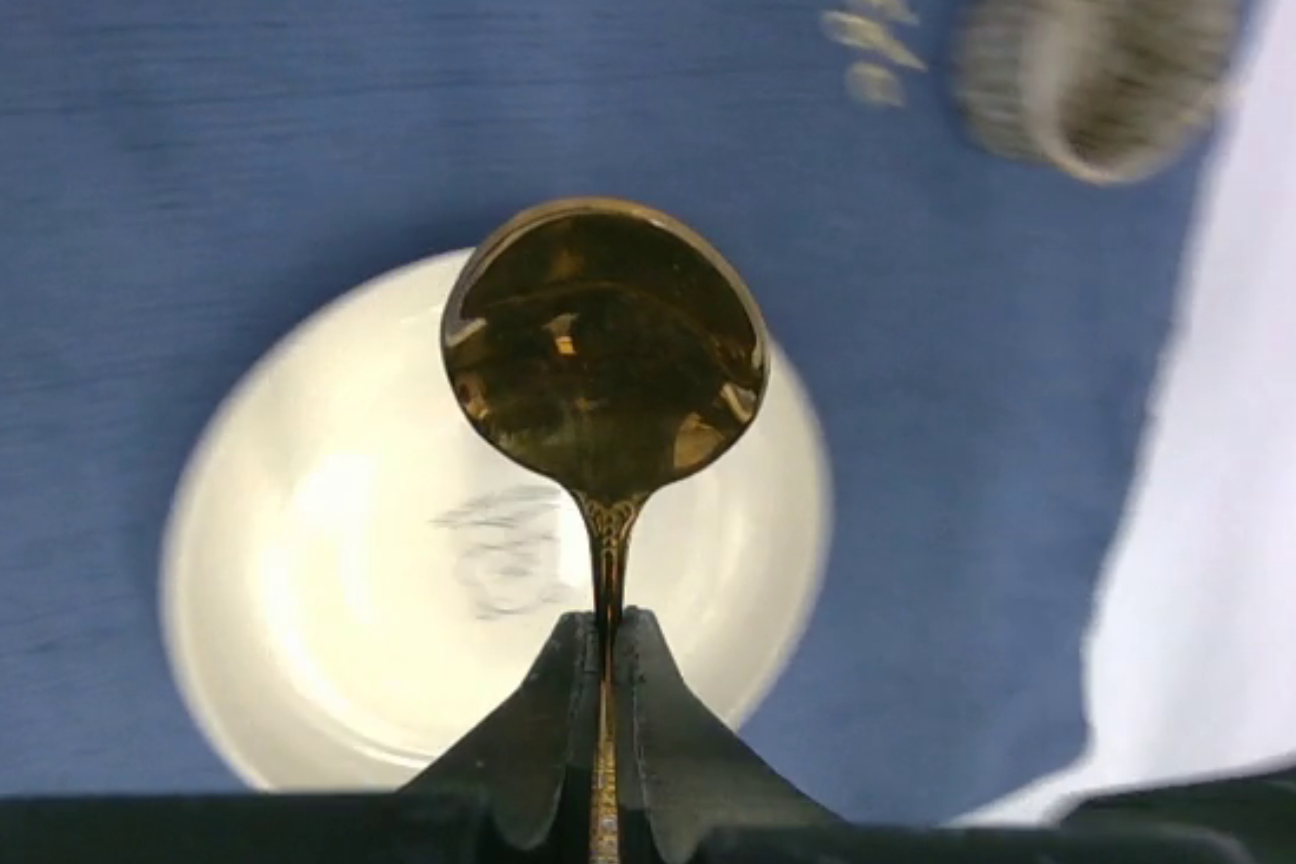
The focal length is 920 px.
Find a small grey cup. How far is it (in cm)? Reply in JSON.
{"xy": [1096, 52], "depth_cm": 28.6}
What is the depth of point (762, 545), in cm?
31.1
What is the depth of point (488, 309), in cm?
12.2
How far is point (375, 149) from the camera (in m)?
0.231
